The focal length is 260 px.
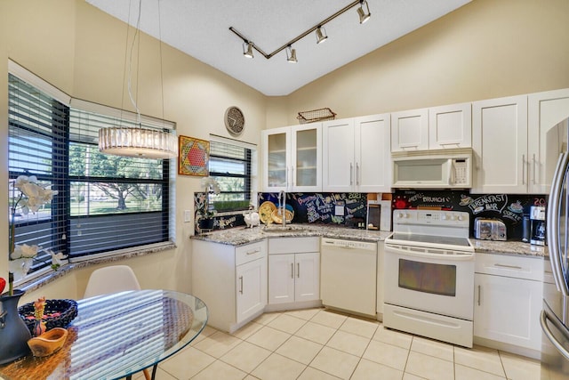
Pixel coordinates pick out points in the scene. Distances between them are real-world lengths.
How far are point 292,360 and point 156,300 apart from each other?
4.06 feet

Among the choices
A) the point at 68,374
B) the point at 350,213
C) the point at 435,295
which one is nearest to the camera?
the point at 68,374

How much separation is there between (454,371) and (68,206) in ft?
10.4

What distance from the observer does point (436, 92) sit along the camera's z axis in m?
2.86

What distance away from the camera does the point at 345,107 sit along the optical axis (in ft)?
11.2

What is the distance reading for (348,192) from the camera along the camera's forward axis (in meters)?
3.18

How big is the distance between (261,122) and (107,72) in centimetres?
201

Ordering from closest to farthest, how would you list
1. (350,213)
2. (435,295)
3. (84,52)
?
(84,52) < (435,295) < (350,213)

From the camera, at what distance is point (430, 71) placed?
288 cm

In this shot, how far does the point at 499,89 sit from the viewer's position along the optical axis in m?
2.59

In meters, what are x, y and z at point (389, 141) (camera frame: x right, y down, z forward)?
(1.15, -0.52, 2.82)

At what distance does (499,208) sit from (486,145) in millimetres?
690

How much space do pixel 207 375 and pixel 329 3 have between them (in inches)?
124

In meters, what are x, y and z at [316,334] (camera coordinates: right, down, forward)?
(0.30, 1.38, 2.47)

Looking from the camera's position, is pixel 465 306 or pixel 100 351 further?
pixel 465 306

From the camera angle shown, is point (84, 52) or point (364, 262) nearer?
point (84, 52)

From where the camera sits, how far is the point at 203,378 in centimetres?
188

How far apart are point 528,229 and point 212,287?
3.08m

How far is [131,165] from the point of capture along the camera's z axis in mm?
2336

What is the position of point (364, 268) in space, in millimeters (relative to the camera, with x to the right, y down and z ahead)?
(834, 811, 2678)

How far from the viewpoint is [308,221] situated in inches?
144

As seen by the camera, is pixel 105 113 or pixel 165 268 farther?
pixel 165 268

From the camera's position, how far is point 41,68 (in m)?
1.61
